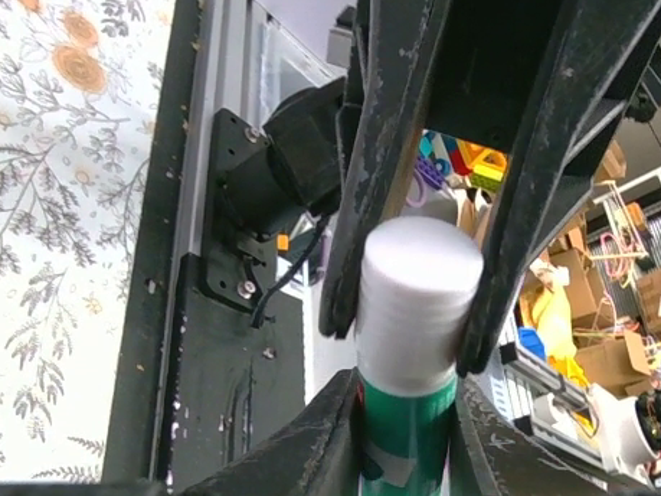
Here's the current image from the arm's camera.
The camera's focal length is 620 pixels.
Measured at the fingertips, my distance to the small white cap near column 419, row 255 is 5.8 cm.
